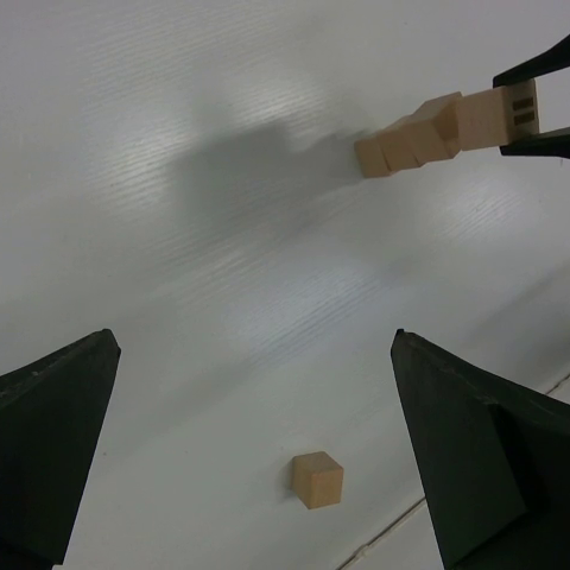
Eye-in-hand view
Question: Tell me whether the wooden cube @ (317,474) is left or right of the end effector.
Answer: Right

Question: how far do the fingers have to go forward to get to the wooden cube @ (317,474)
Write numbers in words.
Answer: Thirty-five millimetres

